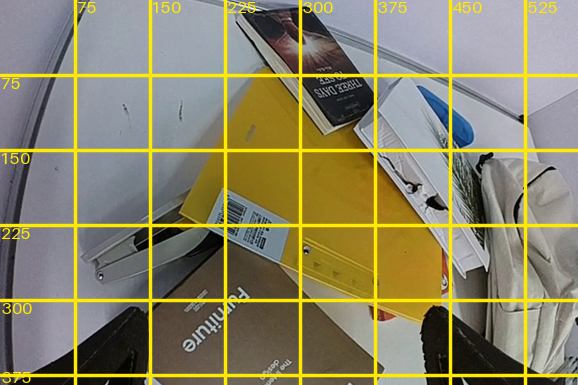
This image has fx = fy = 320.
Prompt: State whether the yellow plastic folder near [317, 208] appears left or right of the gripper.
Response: right

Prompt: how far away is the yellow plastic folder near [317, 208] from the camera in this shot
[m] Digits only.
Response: 0.321

